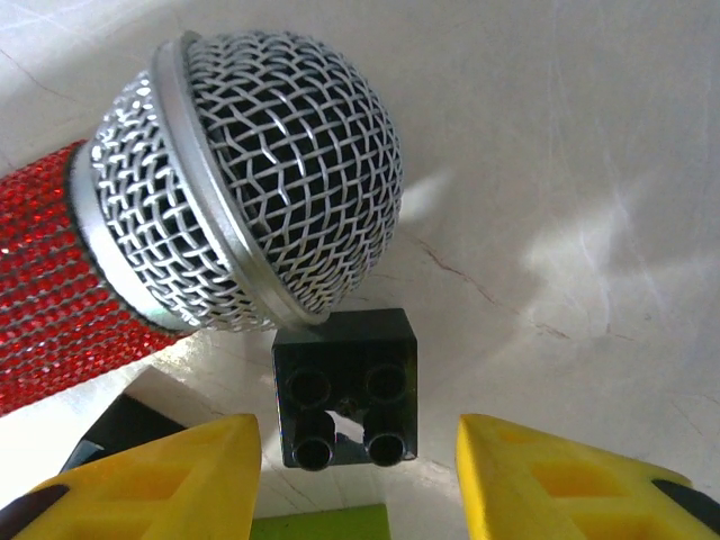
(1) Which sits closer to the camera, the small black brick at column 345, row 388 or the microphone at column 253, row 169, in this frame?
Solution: Looks like the microphone.
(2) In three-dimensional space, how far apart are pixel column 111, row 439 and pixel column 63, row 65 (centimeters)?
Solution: approx 8.5 cm
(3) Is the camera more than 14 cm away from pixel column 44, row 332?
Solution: No.
